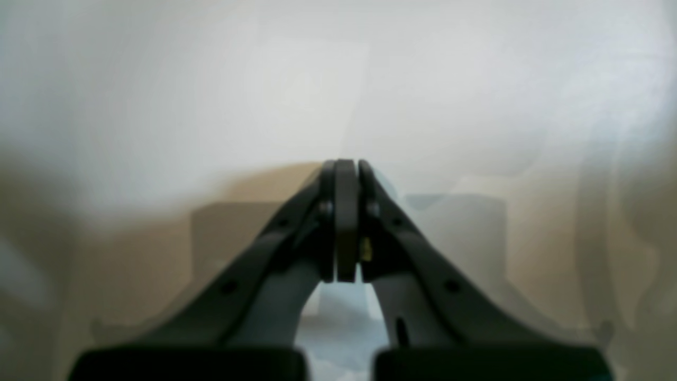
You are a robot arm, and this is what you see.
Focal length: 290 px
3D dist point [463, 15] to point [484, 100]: 0.04 m
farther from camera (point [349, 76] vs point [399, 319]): Point [349, 76]
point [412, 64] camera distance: 0.13 m
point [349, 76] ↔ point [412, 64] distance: 0.03 m
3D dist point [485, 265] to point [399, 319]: 0.08 m
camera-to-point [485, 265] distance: 0.14 m
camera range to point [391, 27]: 0.13 m
